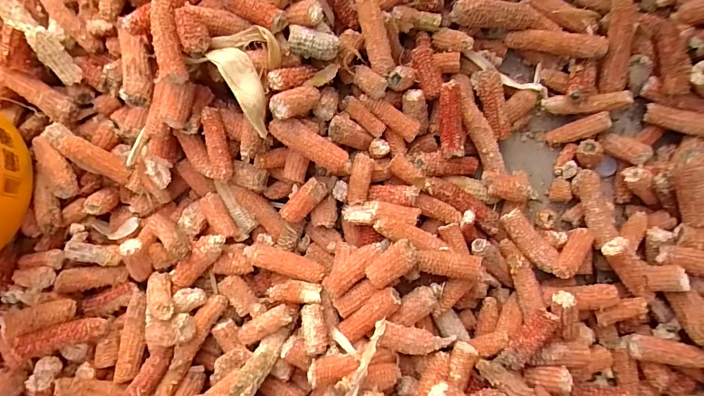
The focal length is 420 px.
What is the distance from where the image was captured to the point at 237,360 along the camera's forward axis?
0.519 meters

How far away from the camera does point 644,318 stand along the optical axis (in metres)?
0.517

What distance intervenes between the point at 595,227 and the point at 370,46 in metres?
0.367

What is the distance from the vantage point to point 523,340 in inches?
19.24

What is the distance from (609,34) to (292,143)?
43.3 centimetres

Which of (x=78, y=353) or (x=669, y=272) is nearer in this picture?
(x=669, y=272)

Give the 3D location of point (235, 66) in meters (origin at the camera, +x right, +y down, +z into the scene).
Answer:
(-0.129, -0.146, 0.462)

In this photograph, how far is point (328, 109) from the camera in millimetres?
538

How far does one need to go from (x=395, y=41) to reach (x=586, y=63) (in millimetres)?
258

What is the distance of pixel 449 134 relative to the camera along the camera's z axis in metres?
0.544

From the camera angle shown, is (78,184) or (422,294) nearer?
(422,294)

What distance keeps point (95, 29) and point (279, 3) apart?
24.9 cm

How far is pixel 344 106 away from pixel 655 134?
0.426 metres

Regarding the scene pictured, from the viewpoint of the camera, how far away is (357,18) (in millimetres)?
549

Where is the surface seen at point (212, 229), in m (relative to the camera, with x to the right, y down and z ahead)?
(-0.188, 0.042, 0.561)

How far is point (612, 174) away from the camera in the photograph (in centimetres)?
58.4

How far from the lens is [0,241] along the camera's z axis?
0.539m

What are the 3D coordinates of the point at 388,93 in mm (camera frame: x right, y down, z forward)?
(49, -143, 565)

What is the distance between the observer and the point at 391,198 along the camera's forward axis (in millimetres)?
533

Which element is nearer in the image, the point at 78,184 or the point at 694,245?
the point at 694,245

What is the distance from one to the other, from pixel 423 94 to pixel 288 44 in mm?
188
